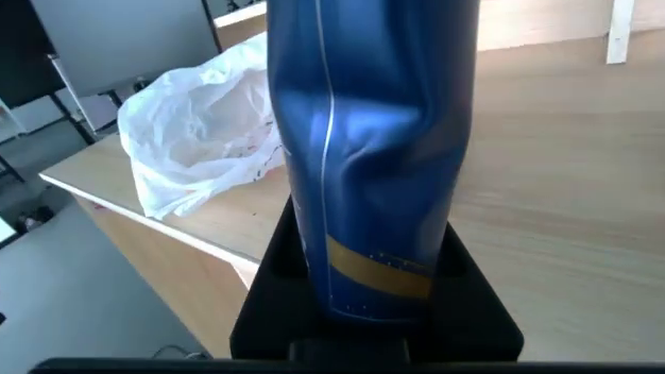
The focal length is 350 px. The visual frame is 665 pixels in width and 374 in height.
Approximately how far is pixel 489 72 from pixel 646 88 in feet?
0.63

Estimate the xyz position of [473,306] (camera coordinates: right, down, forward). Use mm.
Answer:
(29, 25, 72)

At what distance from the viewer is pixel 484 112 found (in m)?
0.42

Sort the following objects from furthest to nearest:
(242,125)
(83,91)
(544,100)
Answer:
(83,91) > (242,125) > (544,100)

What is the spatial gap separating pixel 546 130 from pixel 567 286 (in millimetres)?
194

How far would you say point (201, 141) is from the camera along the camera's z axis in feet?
1.99

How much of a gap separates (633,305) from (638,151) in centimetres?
15.6

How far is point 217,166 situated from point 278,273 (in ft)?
1.41

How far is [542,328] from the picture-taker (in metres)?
0.20

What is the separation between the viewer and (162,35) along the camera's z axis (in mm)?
848

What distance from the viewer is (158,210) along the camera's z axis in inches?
15.15

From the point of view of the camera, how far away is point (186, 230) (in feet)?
1.36

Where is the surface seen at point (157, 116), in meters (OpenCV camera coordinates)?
(-0.257, -0.104, 0.512)

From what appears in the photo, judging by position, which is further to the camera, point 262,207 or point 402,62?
point 262,207

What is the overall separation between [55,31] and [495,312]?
131.8 centimetres

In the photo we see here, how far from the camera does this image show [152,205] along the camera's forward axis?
1.298 feet

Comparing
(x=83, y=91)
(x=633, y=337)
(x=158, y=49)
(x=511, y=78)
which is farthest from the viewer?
(x=83, y=91)

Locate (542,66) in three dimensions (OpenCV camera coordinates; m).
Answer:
(0.285, -0.164, 0.473)

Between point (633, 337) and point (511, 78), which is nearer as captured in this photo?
point (633, 337)

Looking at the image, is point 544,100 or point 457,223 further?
point 544,100

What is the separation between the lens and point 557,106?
382mm

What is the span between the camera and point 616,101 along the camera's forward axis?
1.160 feet

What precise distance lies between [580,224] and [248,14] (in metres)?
0.70
